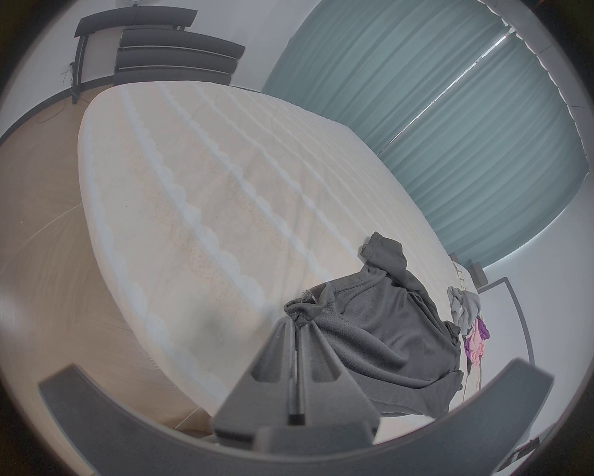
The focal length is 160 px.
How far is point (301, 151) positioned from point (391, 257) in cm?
27.5

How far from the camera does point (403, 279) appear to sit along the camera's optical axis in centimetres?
24.3

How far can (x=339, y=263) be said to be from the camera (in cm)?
20.7

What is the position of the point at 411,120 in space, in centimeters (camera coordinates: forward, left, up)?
(103.2, -102.0, 104.1)

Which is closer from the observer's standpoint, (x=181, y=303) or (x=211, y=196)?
(x=181, y=303)

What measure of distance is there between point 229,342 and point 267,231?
110 mm

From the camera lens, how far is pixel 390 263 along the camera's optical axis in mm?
235

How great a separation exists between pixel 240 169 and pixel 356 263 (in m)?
0.206

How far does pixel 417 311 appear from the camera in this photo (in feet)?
0.831

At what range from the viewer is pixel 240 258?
5.40 inches

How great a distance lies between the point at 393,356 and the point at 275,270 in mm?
185

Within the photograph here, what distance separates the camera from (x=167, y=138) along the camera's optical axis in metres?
0.145

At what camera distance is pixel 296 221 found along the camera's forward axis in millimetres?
200

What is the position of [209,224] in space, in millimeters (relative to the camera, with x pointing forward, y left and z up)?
(135, 79, 12)

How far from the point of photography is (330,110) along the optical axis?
1.380m

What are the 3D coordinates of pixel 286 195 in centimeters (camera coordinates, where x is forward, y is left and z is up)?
(21.5, 1.3, 5.8)

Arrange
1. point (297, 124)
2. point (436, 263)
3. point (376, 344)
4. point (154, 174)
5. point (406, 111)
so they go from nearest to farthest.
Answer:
point (154, 174) < point (376, 344) < point (297, 124) < point (436, 263) < point (406, 111)

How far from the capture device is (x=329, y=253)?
20.6cm

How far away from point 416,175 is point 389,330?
161.9 cm

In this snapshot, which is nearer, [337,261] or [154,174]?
[154,174]

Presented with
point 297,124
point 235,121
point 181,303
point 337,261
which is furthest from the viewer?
point 297,124

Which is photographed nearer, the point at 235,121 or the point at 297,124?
the point at 235,121

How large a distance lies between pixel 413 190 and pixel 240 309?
175.9 cm
